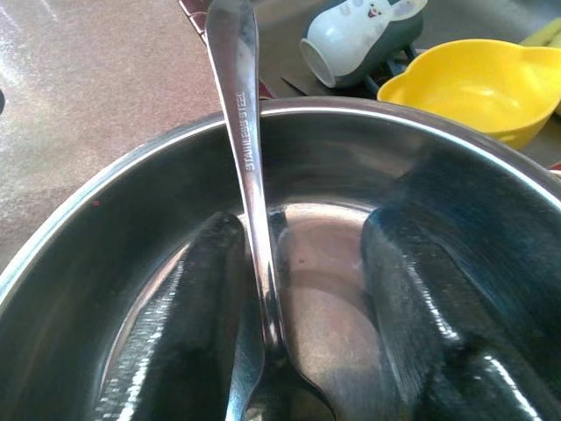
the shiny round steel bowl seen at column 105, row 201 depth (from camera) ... 9.9 centimetres
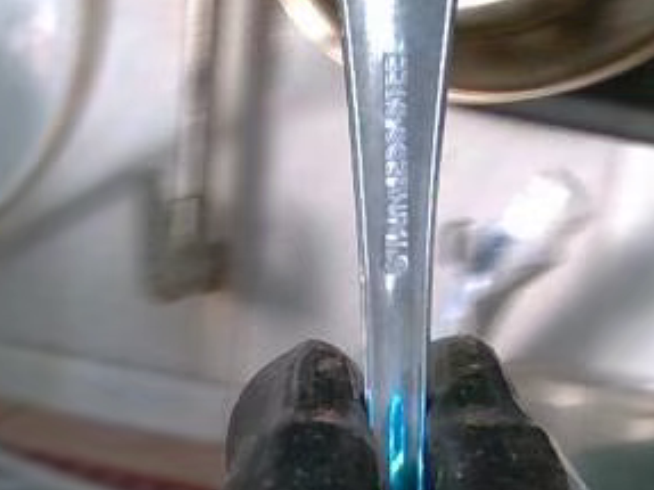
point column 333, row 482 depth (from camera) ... 6.7 centimetres
